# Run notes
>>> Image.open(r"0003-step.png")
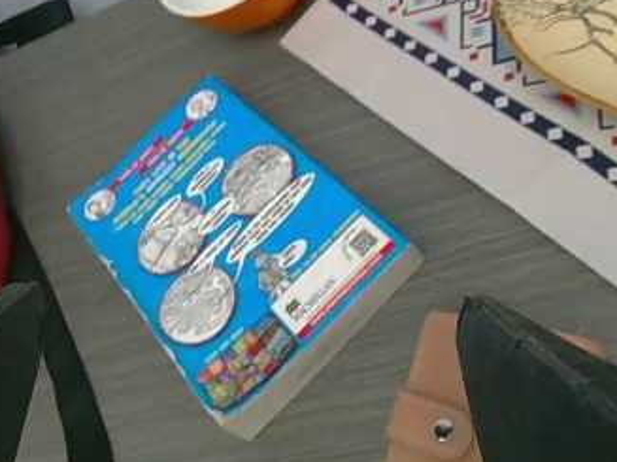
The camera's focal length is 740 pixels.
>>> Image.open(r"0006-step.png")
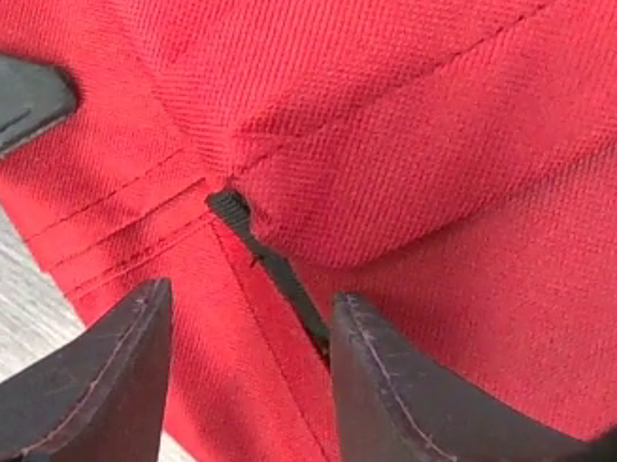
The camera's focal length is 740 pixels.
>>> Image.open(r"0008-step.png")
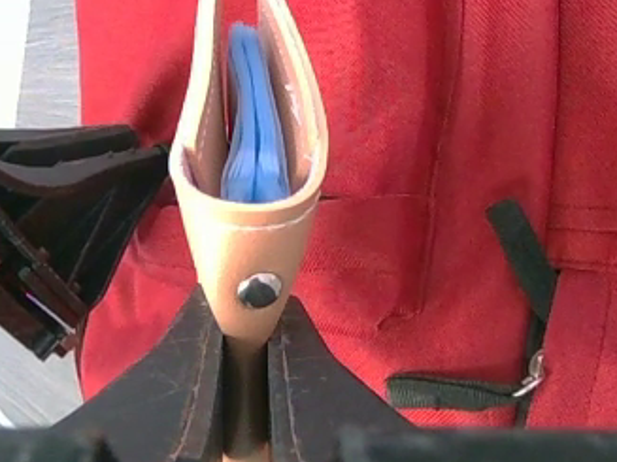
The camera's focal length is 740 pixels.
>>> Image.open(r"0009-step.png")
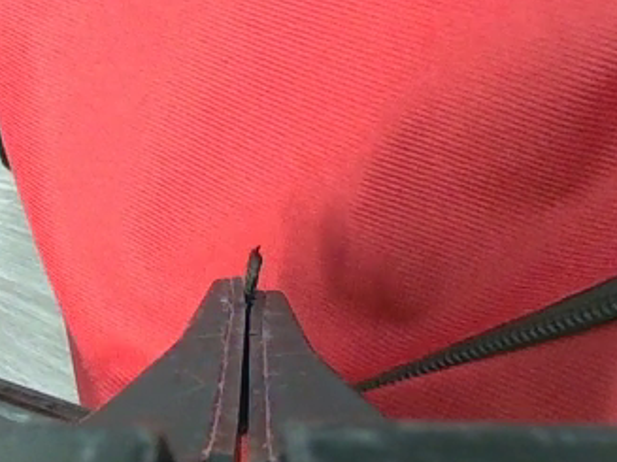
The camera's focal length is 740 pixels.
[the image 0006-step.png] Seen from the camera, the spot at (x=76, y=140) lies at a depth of 19.9 cm.
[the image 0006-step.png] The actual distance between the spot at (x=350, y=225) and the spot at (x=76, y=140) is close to 9.7 cm.
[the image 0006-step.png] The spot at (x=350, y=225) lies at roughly 13.9 cm from the camera.
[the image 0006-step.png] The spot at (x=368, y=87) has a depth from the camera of 13.1 cm.
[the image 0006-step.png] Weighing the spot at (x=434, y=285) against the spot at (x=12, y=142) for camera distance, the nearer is the spot at (x=434, y=285).
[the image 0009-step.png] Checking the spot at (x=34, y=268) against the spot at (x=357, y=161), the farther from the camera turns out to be the spot at (x=34, y=268).
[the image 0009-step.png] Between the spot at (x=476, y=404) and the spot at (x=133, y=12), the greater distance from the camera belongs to the spot at (x=133, y=12).
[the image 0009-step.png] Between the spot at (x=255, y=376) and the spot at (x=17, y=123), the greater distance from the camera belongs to the spot at (x=17, y=123).
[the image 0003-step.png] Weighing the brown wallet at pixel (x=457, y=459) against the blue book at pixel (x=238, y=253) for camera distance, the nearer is the brown wallet.
